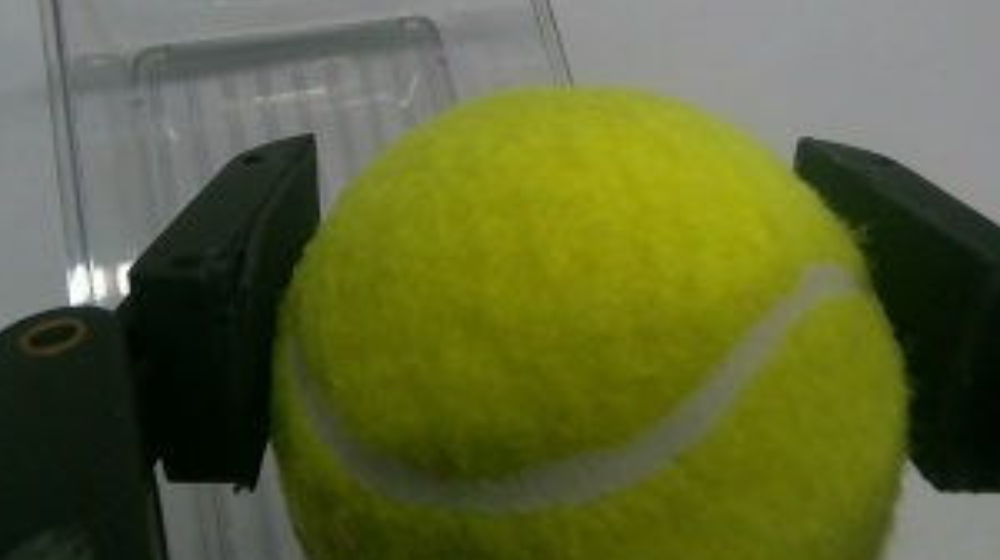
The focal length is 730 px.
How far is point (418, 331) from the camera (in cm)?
6.5
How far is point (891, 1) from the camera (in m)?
0.283
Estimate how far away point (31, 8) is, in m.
0.214
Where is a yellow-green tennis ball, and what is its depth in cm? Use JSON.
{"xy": [591, 388], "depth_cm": 6.0}
